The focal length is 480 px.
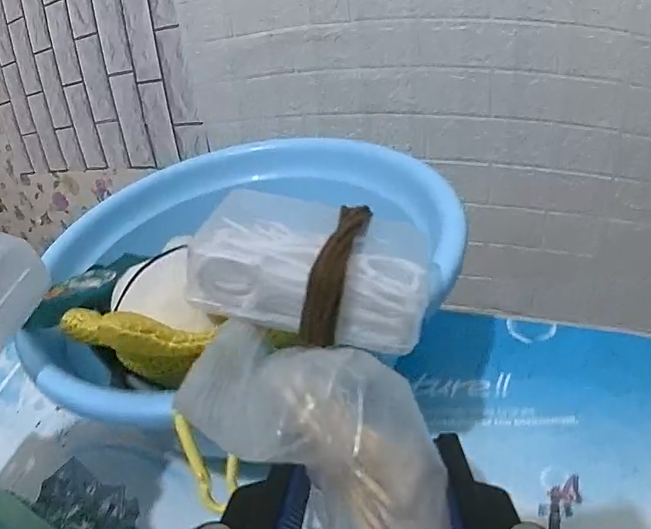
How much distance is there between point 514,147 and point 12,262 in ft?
2.19

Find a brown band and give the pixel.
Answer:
(329, 283)

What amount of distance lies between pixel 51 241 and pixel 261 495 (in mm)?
1380

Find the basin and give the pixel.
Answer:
(439, 218)

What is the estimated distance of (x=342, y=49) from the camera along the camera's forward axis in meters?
0.66

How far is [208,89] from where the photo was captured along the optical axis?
77.6 centimetres

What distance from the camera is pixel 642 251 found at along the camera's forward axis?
66.6 cm

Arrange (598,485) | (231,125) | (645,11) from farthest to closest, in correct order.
(231,125)
(645,11)
(598,485)

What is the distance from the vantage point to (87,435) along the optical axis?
26.5 cm

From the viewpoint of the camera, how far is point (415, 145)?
0.72 m

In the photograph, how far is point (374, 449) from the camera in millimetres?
102

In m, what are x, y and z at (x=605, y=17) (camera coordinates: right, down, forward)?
(0.360, -0.347, 0.492)

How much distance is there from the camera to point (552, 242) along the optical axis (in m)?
0.73

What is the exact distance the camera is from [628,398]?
0.23m

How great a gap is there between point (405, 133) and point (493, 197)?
0.17 m

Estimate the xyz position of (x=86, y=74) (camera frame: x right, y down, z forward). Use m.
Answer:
(-0.492, -0.399, 0.832)

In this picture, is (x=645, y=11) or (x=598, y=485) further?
(x=645, y=11)

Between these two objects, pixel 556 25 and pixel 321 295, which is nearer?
pixel 321 295

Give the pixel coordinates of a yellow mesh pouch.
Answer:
(137, 342)

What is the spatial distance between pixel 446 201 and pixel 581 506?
171 mm
